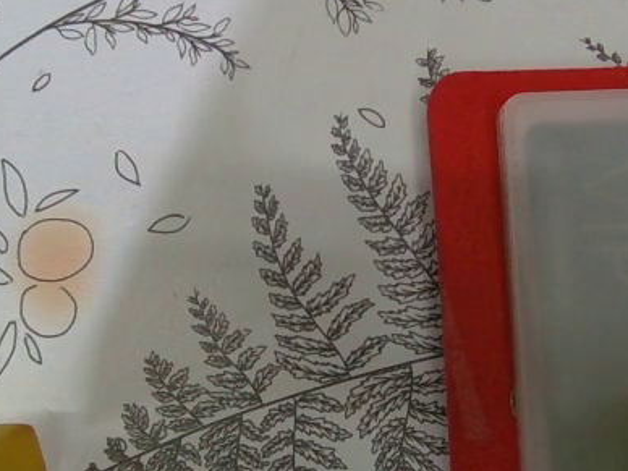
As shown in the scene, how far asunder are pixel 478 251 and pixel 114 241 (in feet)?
0.20

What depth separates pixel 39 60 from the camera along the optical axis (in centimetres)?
11.2

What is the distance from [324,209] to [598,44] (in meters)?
0.06

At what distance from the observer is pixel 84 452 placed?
0.10 meters

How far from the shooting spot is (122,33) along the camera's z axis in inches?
4.40

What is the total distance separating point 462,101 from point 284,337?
0.163 feet

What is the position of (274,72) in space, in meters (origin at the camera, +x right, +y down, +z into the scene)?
(-0.007, -0.029, 0.110)

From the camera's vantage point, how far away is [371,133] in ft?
0.35

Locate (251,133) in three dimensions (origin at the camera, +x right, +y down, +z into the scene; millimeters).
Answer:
(-11, -18, 109)

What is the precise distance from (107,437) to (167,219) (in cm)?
3.7

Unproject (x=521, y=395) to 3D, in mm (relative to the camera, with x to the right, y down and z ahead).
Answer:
(33, 25, 100)

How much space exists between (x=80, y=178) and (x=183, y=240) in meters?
0.02

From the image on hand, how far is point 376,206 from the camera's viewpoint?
106 millimetres

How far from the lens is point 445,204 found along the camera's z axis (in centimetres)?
10.4

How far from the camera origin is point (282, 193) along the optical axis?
107 millimetres

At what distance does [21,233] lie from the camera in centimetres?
10.8

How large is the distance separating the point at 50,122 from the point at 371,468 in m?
0.08

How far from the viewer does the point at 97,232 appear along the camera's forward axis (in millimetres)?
107
